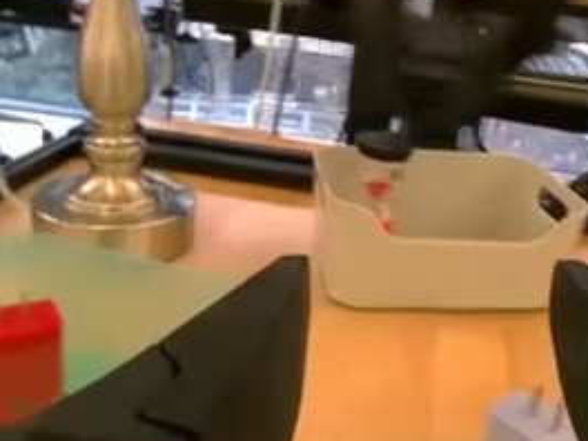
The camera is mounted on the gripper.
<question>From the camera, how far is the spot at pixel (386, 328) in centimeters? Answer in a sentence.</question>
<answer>Its depth is about 50.3 cm.</answer>
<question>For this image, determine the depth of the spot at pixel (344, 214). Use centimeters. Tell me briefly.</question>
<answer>Roughly 50.5 cm.</answer>
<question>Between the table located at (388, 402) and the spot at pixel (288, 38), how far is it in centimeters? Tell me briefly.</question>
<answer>Around 86.3 cm.</answer>
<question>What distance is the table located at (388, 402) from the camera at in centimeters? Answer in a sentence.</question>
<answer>That's 42.6 cm.</answer>
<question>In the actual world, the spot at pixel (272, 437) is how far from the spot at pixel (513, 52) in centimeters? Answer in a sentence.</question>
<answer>My estimate is 27.6 cm.</answer>
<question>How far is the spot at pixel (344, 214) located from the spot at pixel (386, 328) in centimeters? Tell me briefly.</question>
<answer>Just about 8.4 cm.</answer>
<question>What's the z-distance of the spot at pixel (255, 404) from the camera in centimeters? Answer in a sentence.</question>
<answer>It's 7.8 cm away.</answer>
